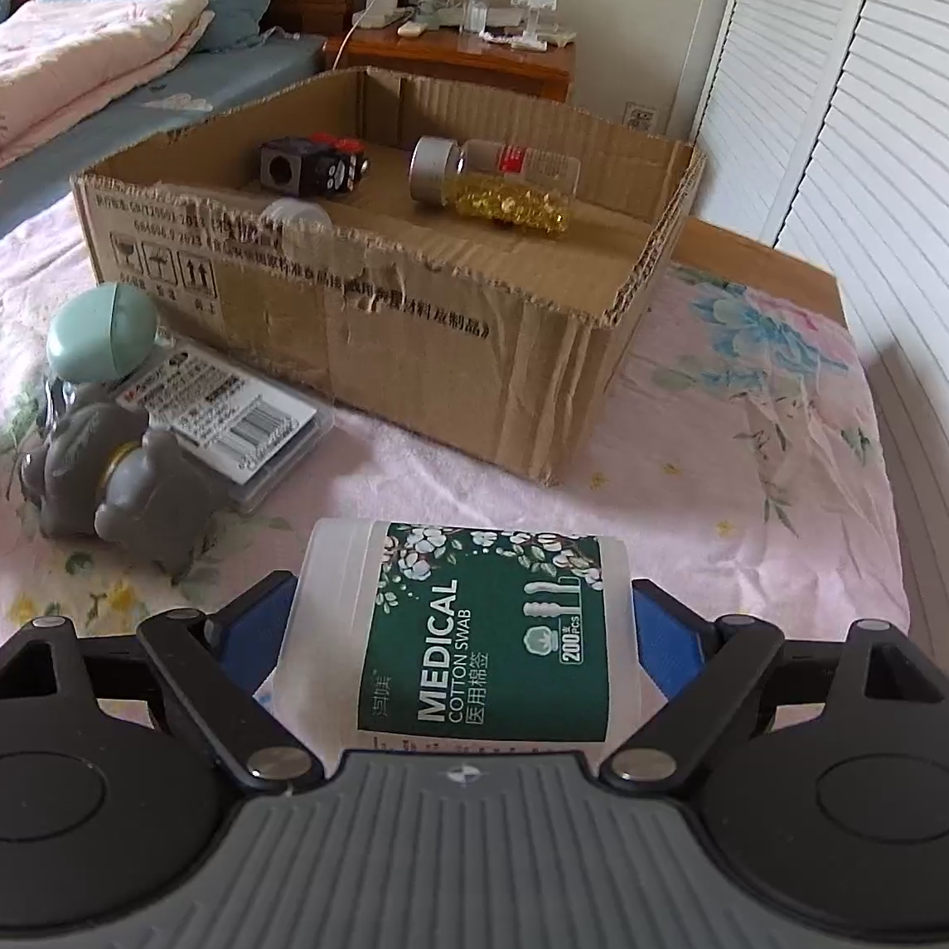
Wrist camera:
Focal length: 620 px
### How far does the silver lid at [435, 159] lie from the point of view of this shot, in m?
around 0.318 m

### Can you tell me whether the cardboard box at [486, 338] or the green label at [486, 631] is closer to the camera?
the green label

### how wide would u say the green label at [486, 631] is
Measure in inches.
around 1.8 in

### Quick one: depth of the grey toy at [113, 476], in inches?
around 6.7 in

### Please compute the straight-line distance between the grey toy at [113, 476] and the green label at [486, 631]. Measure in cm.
around 13.0 cm

